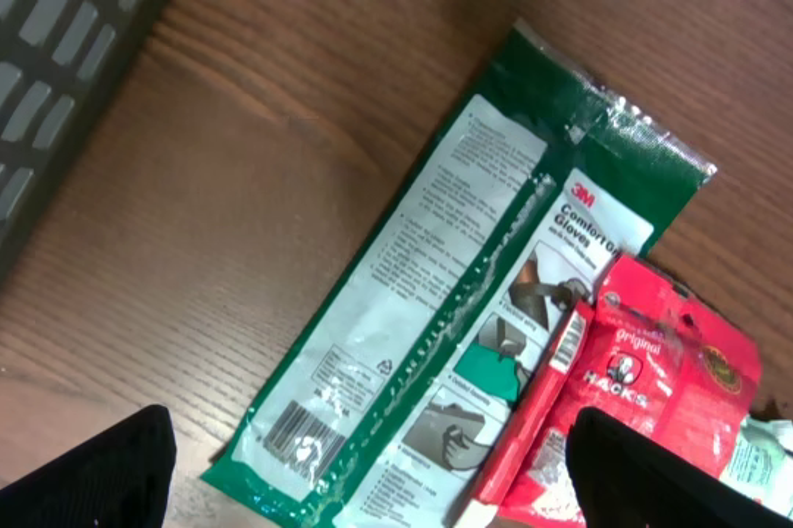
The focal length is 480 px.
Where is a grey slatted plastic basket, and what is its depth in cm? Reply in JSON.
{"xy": [9, 65], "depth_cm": 16.0}
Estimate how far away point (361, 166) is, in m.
0.271
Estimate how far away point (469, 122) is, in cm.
26.3
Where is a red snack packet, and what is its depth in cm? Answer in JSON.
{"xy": [665, 371], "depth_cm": 24.7}
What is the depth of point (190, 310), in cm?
26.8
